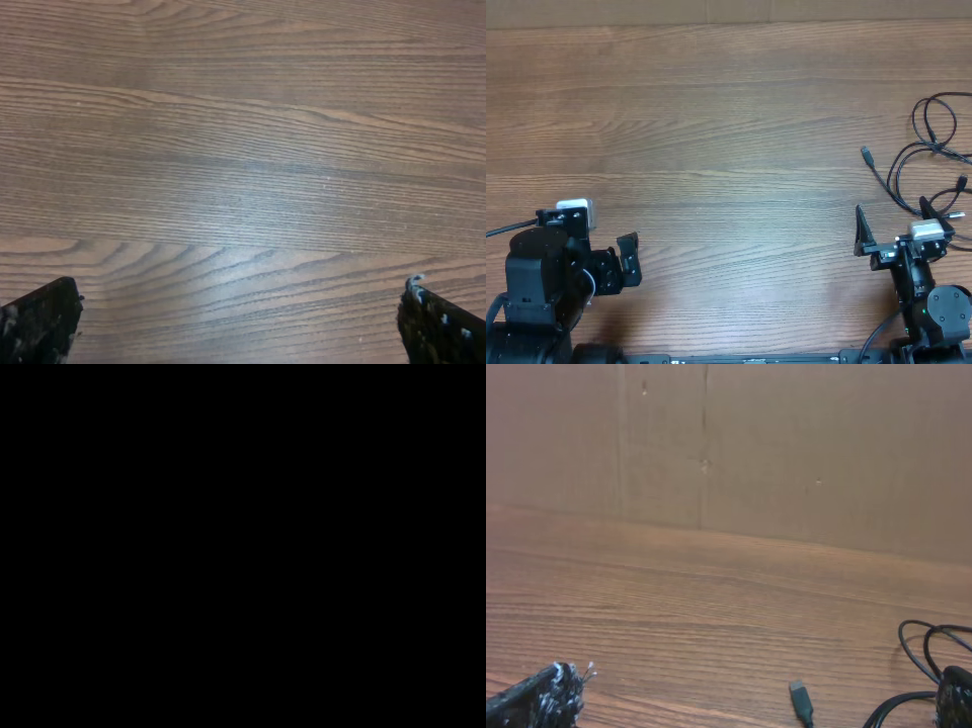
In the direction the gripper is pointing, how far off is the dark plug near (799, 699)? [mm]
160
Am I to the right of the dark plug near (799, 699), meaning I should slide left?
no
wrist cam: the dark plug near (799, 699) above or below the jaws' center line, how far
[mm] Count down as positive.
178
